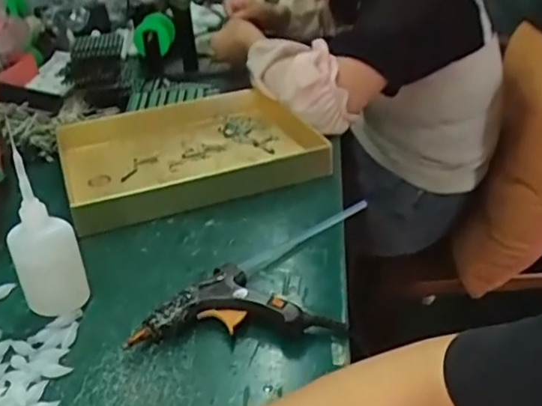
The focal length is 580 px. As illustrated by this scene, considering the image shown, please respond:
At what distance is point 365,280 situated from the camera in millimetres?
1249

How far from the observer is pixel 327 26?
118.5 cm

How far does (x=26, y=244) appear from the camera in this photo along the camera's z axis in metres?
0.488

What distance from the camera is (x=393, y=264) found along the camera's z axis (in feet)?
3.960

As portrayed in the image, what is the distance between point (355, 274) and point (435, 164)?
0.313m

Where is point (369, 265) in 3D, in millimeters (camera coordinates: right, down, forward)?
(204, 129, 1213)

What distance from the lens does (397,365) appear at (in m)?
0.355

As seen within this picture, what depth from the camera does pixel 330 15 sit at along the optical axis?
1.111 meters

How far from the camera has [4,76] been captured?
1.047 metres

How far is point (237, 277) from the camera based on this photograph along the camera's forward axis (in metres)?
0.522

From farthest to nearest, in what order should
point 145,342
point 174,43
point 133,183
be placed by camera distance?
point 174,43 → point 133,183 → point 145,342

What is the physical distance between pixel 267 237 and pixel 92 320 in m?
0.202

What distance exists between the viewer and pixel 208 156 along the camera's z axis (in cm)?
78.1

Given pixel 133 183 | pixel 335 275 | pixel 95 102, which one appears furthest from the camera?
pixel 95 102

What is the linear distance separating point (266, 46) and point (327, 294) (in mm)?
391

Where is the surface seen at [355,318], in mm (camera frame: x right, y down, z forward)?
(190, 260, 1316)

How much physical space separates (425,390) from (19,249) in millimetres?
349

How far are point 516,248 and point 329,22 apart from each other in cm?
54.6

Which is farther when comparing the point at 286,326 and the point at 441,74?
the point at 441,74

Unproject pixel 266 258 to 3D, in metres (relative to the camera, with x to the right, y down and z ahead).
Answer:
(-0.005, 0.056, 0.591)

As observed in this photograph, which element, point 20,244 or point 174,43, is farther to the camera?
point 174,43

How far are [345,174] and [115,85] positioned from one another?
43.2cm

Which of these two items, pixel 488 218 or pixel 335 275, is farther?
pixel 488 218
